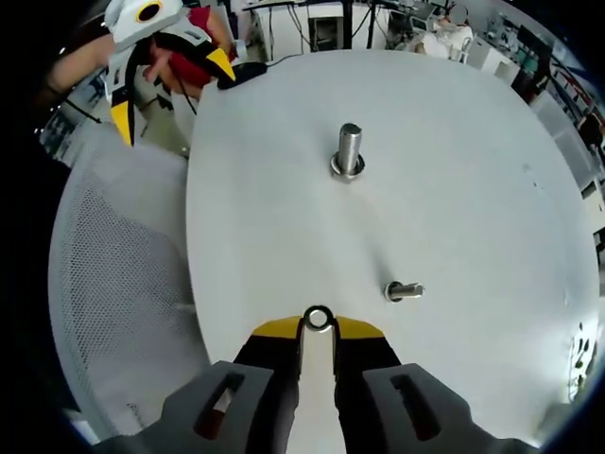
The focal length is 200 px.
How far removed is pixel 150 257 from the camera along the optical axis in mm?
187

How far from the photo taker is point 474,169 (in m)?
0.207

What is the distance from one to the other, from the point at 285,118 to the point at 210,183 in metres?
0.140

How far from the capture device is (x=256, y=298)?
18.0 cm

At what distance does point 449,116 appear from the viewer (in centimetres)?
24.7

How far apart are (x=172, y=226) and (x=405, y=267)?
279mm

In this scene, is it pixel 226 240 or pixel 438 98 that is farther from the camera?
pixel 438 98

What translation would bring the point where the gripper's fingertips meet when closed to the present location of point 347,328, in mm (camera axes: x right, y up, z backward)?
(15, 14, 36)

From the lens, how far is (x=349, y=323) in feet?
0.312

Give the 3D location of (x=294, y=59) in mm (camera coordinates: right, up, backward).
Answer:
(-36, 404, -341)

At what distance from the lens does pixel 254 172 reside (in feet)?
0.751

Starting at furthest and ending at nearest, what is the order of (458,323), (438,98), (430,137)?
(438,98)
(430,137)
(458,323)

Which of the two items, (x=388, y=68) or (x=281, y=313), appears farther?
(x=388, y=68)

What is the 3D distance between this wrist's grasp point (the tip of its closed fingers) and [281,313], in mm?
58

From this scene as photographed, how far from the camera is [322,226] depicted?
198mm

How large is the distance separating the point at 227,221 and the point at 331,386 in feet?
0.661

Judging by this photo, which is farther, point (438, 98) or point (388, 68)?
point (388, 68)

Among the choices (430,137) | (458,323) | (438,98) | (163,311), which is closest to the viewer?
(458,323)

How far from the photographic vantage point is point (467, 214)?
187 mm

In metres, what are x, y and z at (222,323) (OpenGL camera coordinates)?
(-0.088, -0.093, -0.174)

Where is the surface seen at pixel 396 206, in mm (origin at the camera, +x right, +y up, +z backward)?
(92, 26, -198)

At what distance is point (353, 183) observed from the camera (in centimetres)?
21.1

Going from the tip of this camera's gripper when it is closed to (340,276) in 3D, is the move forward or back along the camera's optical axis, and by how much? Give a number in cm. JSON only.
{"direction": "forward", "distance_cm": 5.4}

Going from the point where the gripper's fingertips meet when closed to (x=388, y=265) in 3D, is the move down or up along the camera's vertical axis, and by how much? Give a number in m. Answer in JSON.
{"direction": "up", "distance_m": 0.030}

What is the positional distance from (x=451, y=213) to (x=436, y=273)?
0.248 ft

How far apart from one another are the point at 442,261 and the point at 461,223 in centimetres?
5.7
